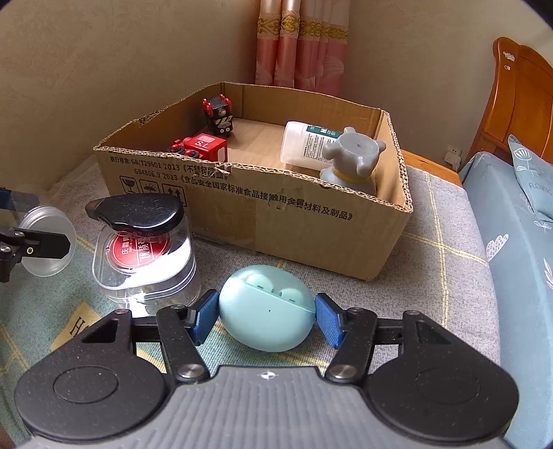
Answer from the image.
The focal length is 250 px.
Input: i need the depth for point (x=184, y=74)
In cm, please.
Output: 45.3 cm.
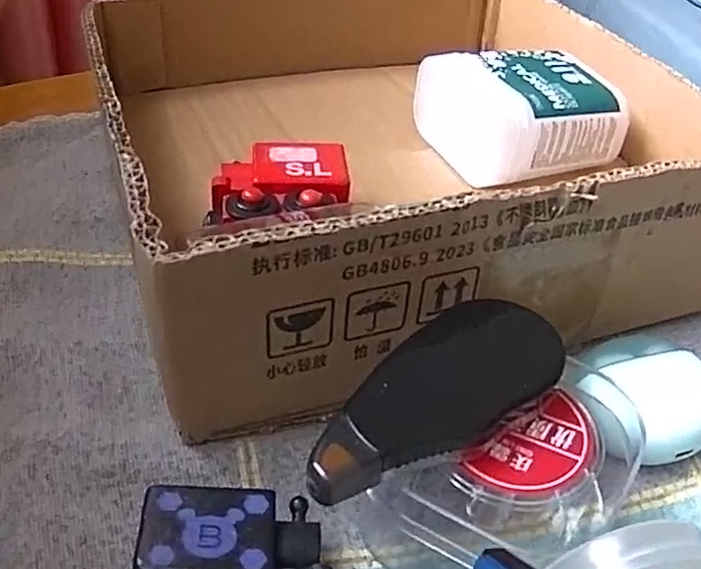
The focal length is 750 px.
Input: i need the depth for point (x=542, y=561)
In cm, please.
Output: 17.8 cm.
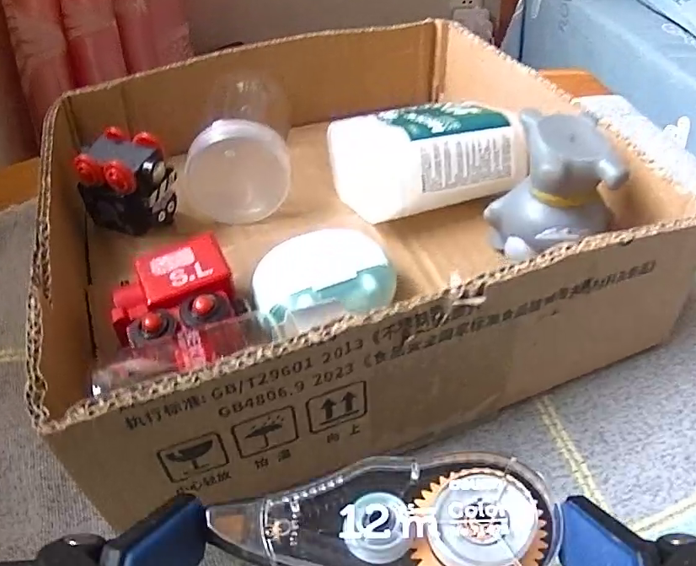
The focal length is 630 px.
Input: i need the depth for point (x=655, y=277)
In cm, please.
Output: 22.5 cm.
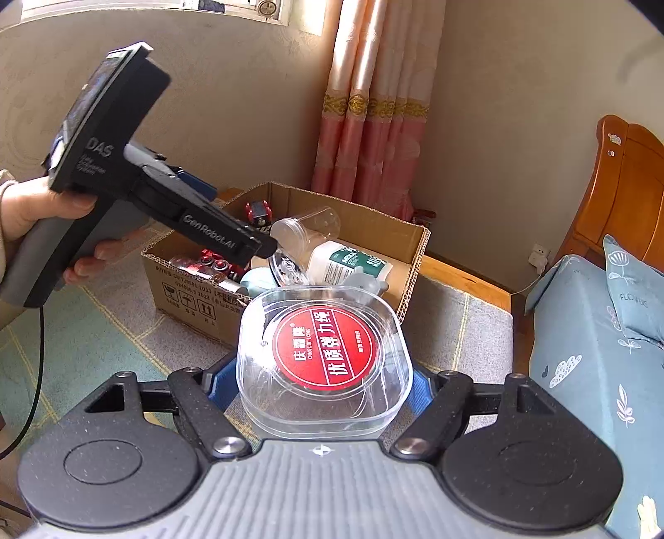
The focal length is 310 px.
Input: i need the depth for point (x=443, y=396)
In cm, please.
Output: 7.7 cm.
